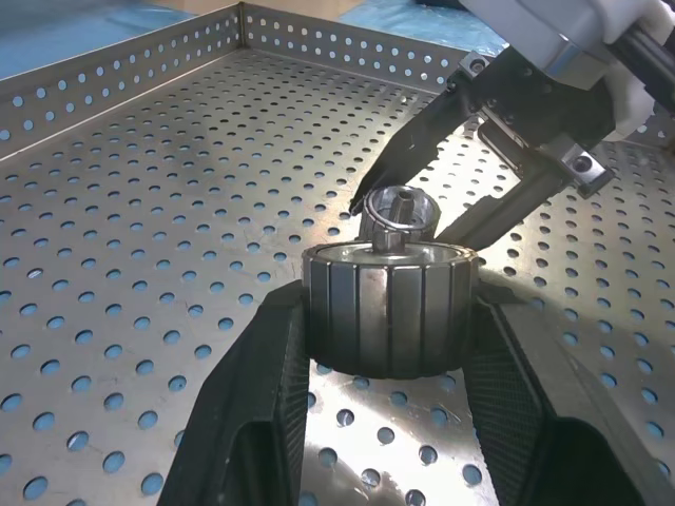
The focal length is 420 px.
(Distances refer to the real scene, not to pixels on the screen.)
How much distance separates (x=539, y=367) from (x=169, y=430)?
12.1 cm

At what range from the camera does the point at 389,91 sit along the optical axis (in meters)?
0.36

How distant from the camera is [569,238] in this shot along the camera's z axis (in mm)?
231

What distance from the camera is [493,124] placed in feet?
0.61

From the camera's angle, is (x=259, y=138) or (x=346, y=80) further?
(x=346, y=80)

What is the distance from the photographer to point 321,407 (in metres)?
0.15

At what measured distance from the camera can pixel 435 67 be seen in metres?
0.36

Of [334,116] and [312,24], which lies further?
[312,24]

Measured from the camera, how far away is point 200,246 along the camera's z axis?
204 millimetres

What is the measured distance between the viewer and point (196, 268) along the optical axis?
193mm

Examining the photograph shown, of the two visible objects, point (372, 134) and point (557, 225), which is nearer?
point (557, 225)

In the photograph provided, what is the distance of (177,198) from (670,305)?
0.853ft

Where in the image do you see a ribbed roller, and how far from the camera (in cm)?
[388, 308], 8.1 cm

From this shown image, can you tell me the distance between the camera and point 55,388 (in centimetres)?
14.6

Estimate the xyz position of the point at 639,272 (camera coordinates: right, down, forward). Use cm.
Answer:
(15.8, 0.9, 21.2)

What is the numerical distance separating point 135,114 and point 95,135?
35 mm

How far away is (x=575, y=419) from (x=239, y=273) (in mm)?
155

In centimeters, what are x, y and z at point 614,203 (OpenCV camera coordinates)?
(17.5, -3.2, 25.7)
